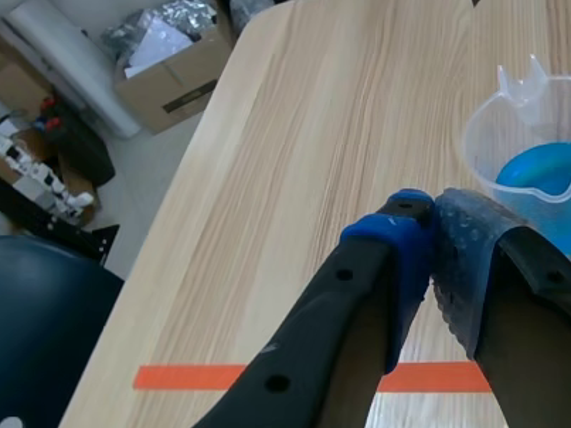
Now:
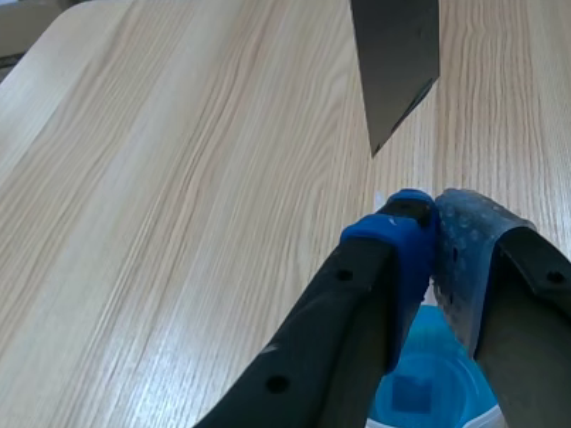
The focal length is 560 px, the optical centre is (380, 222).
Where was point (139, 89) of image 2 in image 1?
[314, 62]
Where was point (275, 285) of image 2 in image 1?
[438, 165]
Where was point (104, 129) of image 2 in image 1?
[295, 94]
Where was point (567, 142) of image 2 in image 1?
out of view
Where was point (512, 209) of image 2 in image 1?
out of view
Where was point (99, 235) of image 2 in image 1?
[309, 161]
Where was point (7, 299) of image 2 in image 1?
[259, 210]
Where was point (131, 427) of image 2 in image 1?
hidden
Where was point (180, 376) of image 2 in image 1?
hidden
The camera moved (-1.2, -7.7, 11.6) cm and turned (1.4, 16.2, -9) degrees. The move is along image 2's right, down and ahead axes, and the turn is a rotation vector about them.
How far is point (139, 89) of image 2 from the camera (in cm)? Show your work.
Same point in image 1: (314, 62)
Lens distortion: small
With the camera's turn undone = (314, 62) rotated by (-1.4, -16.2, 9) degrees = (173, 44)
Disparity in y = 44 - 89 = -45 px
Pixels from centre = 44 - 222 = -178 px
Depth = (focal length · move down - pixels from centre · move ahead) / disparity = (560 · (-7.7) - (-178) · 11.6) / (-45) = (-4312 - (-2064.8)) / (-45) = -2247.2 / (-45) = 49.9 cm
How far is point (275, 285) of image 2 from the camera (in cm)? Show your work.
Same point in image 1: (438, 165)
Lens distortion: small
With the camera's turn undone = (438, 165) rotated by (-1.4, -16.2, 9) degrees = (286, 176)
Disparity in y = 176 - 285 = -109 px
Pixels from centre = 176 - 222 = -46 px
Depth = (focal length · move down - pixels from centre · move ahead) / disparity = (560 · (-7.7) - (-46) · 11.6) / (-109) = (-4312 - (-533.6)) / (-109) = -3778.4 / (-109) = 34.7 cm
